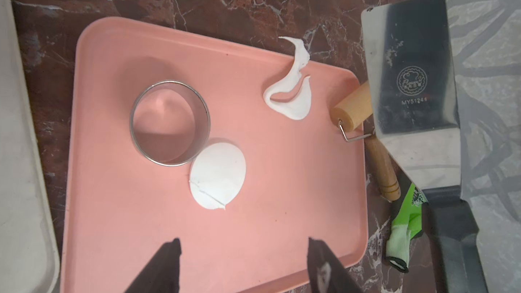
What's the along-axis gap between the gripper tips and the wooden roller at pixel (351, 111), in inches? 9.4
Please estimate the fingertips' distance from the pink tray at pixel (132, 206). Answer in inches. 6.5
Quick check: fingertips to the metal scraper, along the approach axis, how far, in inches? 5.1
fingertips to the dough at pixel (219, 167) under 12 in? (Y/N) Y
how far is the wooden roller at pixel (351, 111) off the gripper centerline, left or right, in inches? right by 5.9
Left or right of the claw is the metal scraper? right
Is moving up or moving down in the wrist cam view what aims the gripper at the metal scraper? up
